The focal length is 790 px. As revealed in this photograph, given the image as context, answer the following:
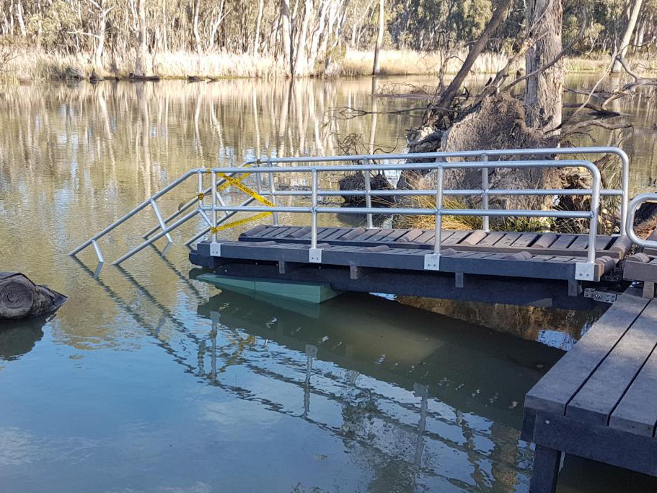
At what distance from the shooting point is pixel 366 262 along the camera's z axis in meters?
7.49

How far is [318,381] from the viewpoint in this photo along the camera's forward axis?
21.1ft

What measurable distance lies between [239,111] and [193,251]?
68.3 ft

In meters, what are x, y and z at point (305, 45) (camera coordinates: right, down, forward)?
(-1.73, -14.96, 58.90)

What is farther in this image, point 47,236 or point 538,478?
point 47,236

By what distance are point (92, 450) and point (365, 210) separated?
3.59 m

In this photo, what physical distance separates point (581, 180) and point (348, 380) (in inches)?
222

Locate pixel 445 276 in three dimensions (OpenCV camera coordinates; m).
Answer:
(1.08, 0.27, 7.36)

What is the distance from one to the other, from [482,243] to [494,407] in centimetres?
215

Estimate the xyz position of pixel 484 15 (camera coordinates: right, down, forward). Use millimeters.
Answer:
(11645, -17199, 59388)

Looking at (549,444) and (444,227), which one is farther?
(444,227)

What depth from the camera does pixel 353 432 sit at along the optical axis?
18.1ft

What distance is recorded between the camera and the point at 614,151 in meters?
6.36

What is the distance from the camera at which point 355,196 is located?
42.7 ft

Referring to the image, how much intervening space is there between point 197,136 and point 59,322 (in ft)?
48.0

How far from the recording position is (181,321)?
780cm

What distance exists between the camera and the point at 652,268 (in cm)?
579

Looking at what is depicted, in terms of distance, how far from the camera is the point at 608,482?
190 inches

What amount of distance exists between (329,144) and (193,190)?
6865mm

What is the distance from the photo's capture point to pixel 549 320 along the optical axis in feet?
25.9

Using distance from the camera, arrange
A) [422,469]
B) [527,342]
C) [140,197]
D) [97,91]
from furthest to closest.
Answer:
[97,91] > [140,197] > [527,342] > [422,469]

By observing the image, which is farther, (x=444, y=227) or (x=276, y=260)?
(x=444, y=227)

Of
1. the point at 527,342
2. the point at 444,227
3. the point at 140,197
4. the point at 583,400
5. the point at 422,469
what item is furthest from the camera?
the point at 140,197
